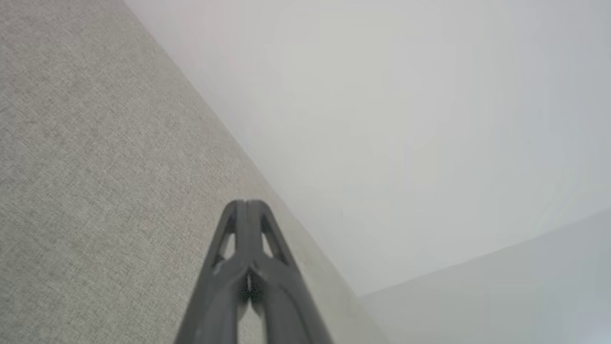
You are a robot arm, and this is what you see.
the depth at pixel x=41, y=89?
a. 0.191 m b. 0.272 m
a.
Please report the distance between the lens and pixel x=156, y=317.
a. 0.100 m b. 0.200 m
b.
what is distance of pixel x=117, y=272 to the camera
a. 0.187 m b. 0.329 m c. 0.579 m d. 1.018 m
a.
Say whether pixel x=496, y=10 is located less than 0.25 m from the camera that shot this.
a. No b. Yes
a.
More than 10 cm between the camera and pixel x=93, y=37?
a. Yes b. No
a.
